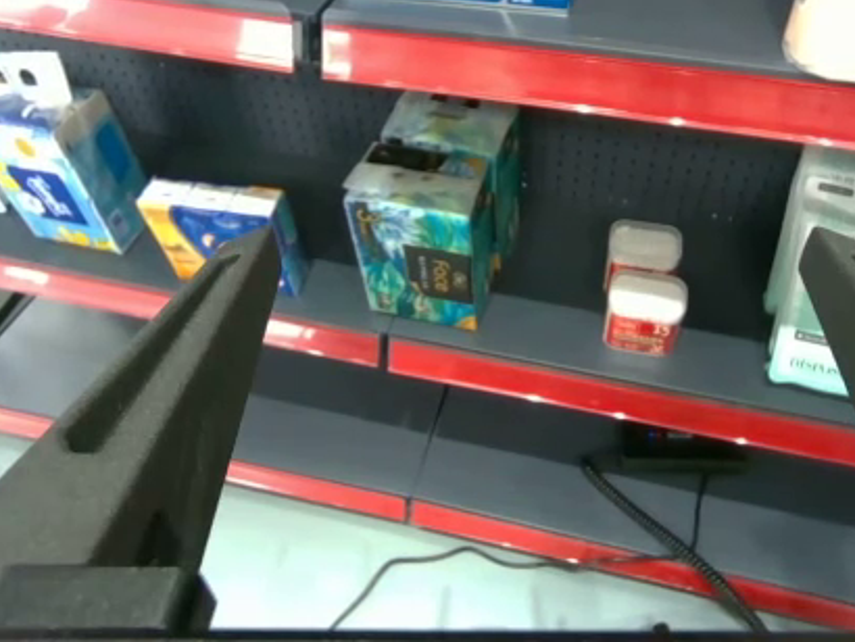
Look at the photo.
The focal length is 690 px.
A vertical partition drawn in the image halfway between the tissue pack at pixel [418, 201] and the blue label at pixel [42, 196] splits the picture in two. Which part holds the blue label at pixel [42, 196]: right or left?
left
Does moving the blue label at pixel [42, 196] rightward, as the camera sees it, eat into the gap between it and the tissue pack at pixel [418, 201]?
yes
